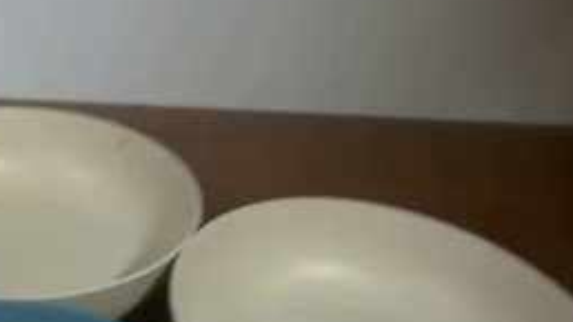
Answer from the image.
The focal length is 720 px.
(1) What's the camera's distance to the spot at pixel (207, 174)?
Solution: ~53.0 cm
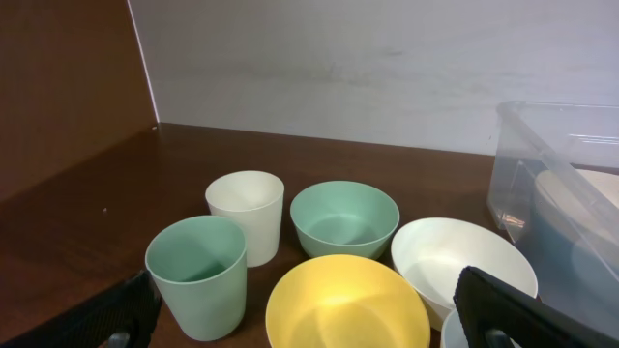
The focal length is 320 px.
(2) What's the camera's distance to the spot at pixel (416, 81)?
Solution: ~55.3 cm
